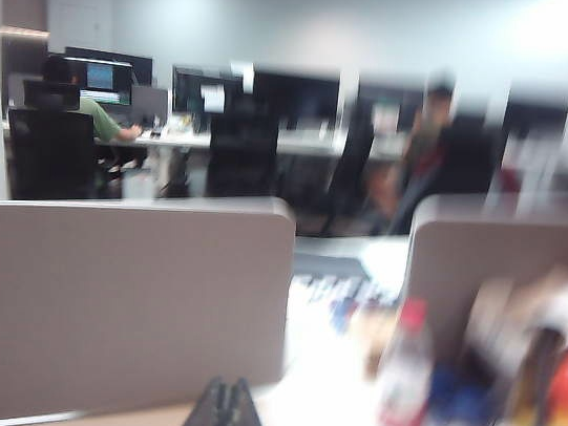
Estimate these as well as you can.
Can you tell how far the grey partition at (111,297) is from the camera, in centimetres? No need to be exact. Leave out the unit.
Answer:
67
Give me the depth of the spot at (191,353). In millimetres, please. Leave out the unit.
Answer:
730
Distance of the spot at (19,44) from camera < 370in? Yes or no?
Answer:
yes
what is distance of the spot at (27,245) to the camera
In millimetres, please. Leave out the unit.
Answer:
614
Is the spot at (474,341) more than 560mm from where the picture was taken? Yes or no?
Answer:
yes
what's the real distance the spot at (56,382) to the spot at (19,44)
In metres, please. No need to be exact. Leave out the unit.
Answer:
4.69
